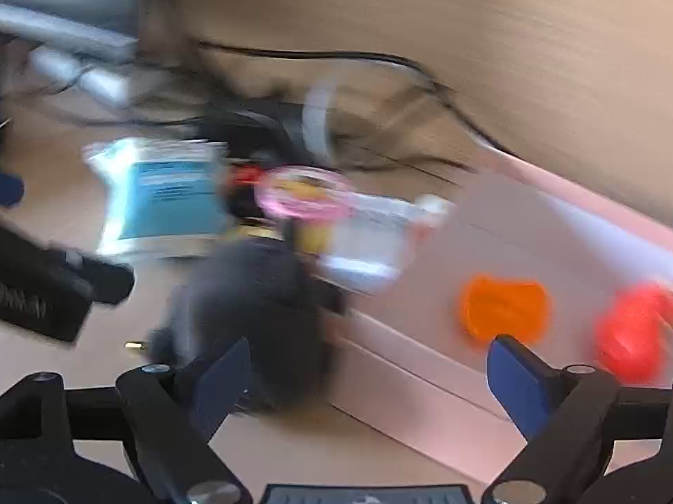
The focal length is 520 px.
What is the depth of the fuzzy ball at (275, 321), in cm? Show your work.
True size ~ 6.7 cm
Endpoints: (187, 275), (332, 351)
Size in pixels = sqrt((332 - 187)**2 + (351 - 275)**2) = 164 px
Distance = focal length * true size / size in pixels = 520 * 6.7 / 164 = 21.2 cm
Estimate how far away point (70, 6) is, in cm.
32.8
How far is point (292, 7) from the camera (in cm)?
40.7
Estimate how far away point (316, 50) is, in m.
0.414
